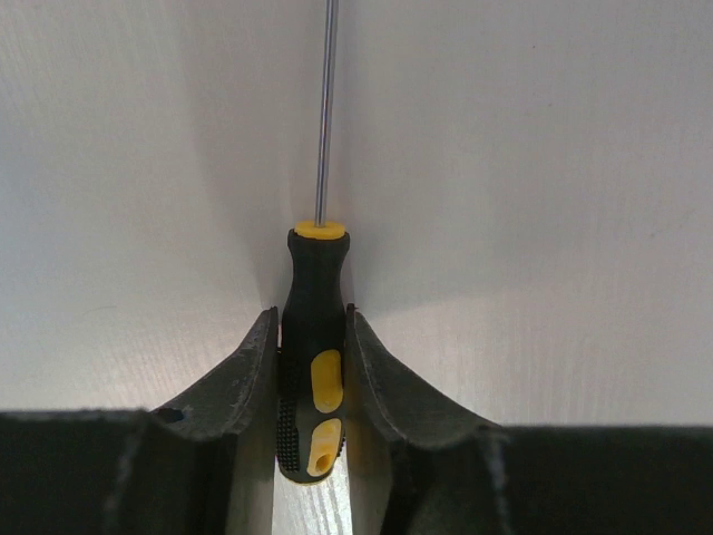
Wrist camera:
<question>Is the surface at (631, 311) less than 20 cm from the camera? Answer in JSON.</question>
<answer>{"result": true}</answer>
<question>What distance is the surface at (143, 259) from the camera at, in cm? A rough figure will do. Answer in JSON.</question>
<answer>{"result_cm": 14}</answer>
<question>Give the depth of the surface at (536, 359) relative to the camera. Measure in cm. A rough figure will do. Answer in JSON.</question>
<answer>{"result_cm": 16}</answer>
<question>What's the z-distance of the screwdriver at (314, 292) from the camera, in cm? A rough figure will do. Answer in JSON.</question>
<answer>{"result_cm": 13}</answer>
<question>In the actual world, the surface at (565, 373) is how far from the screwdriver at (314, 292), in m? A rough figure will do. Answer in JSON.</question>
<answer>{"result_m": 0.09}</answer>
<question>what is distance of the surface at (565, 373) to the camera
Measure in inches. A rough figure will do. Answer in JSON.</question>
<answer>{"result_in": 7}</answer>
